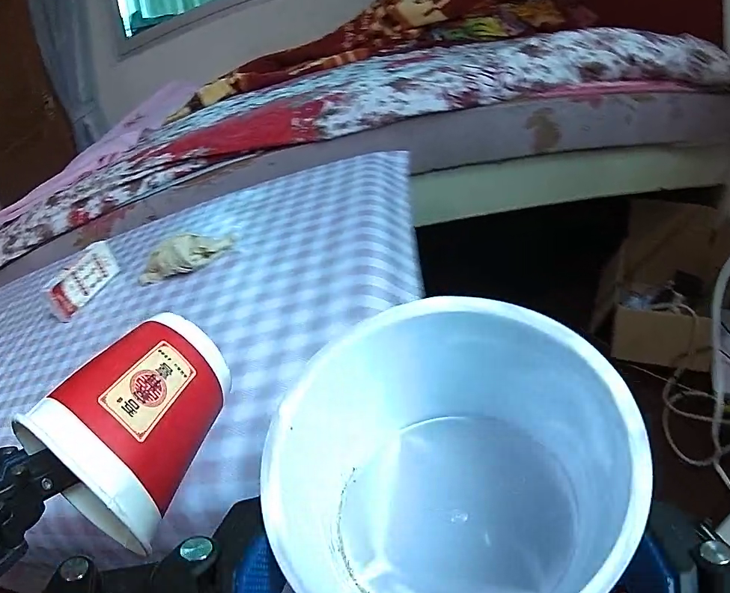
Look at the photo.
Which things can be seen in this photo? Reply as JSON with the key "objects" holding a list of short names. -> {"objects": ["red and white cup", "white round container", "checked tablecloth", "small red and white box", "crumpled beige item", "bed", "floral bedding", "open carton", "white cable", "curtain", "gripper"]}
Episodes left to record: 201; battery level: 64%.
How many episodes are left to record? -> There are 201 episodes left to record.
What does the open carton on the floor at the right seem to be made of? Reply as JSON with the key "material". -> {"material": "cardboard"}
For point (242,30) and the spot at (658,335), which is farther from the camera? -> point (242,30)
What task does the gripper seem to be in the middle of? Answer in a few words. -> Picking up or moving a cup
